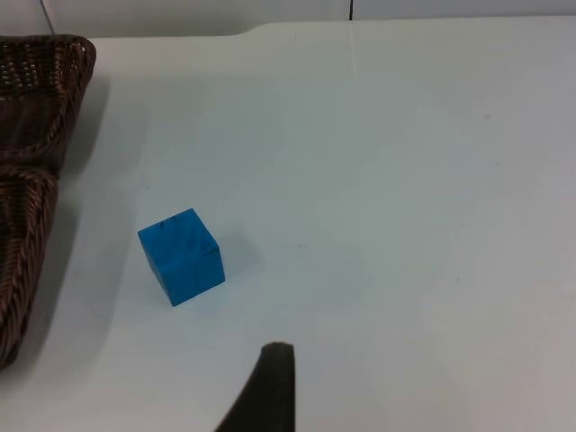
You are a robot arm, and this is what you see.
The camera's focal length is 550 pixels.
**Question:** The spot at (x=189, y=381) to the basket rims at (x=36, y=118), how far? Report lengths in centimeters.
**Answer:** That's roughly 34.7 cm.

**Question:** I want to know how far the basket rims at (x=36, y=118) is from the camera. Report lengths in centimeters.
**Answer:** About 58.4 cm.

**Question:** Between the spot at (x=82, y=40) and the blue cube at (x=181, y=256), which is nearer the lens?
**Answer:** That would be the blue cube at (x=181, y=256).

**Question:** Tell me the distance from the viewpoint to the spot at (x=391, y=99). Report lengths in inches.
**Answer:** The spot at (x=391, y=99) sits about 24.3 in away.

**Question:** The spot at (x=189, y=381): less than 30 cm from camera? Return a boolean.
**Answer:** False

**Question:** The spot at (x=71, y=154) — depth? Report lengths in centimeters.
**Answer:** It's 57.2 cm away.

